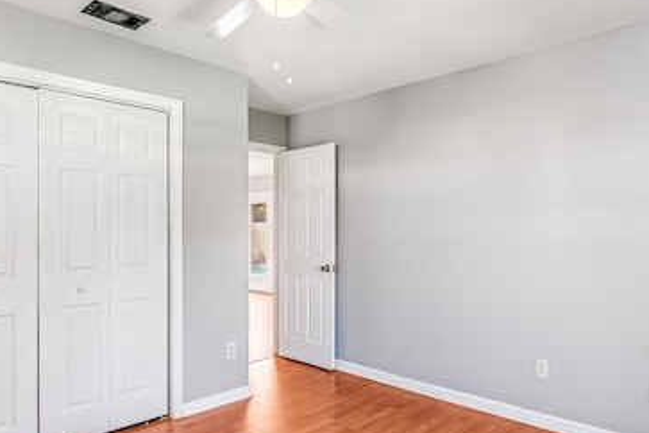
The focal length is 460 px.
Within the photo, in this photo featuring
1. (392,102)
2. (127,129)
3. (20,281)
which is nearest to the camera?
(20,281)

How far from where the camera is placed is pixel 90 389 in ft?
9.14

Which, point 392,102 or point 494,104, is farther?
point 392,102

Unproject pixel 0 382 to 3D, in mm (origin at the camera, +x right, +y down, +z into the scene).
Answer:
(-1737, 896, 2467)

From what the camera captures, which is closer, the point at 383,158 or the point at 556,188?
the point at 556,188

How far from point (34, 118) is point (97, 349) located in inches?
54.9

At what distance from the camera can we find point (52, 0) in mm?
2527

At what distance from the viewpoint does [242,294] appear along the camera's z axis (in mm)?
3569

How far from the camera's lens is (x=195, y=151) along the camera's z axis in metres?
3.31

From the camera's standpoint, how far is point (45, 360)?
2.63 metres

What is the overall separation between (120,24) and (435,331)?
117 inches

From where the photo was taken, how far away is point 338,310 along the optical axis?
13.9 ft

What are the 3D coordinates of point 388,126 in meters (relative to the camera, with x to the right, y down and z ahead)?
(0.55, -0.75, 3.90)

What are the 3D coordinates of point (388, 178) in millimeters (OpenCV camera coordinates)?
(549, -313, 3885)

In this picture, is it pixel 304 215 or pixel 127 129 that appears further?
pixel 304 215

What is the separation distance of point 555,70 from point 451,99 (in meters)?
0.74

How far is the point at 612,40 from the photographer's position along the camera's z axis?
2741 millimetres

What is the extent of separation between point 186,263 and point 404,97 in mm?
2158

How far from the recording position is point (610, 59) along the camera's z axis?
2745 mm

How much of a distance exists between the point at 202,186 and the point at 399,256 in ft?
5.42

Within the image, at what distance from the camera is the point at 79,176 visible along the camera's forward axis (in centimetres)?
279

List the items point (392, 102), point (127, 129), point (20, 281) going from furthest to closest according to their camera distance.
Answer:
point (392, 102), point (127, 129), point (20, 281)

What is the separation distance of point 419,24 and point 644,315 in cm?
211
